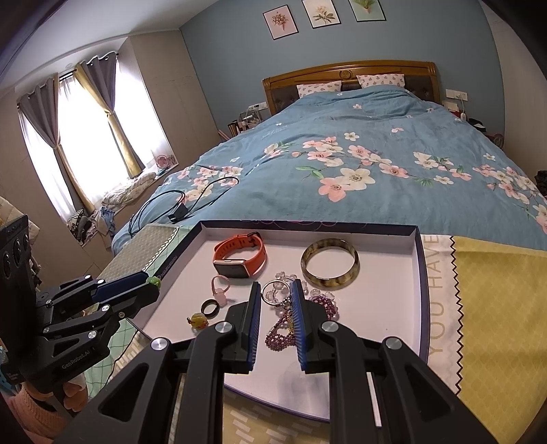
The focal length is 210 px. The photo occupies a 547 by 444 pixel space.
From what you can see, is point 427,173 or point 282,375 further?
point 427,173

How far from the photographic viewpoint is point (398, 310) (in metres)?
0.155

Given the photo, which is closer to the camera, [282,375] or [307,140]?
[282,375]

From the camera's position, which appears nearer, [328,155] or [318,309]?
[318,309]

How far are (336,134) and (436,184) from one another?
450 millimetres

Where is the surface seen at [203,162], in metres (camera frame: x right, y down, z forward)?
(-0.395, -0.410, 1.068)

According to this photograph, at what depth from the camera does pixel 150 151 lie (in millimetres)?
2178

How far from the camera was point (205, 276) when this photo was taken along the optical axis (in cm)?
25.7

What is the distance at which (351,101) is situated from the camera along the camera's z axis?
131.7cm

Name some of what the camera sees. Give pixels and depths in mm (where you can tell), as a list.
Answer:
- purple bead bracelet (284,331)
- orange watch (239,254)
- black ring (209,306)
- green pendant (153,281): 156 mm
- shallow white tray (376,307): 164 mm
- mottled bangle (330,263)

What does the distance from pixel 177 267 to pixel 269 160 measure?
48.9cm

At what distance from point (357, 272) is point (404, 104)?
155.7 centimetres

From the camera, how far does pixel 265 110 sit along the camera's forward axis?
214.5cm

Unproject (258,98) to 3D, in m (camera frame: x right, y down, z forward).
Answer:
(-0.182, -1.621, 2.077)

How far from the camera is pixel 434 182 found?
0.399 metres

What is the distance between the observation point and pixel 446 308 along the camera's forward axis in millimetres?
134

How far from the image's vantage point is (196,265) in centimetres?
28.0

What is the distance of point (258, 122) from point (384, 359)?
2.544 meters
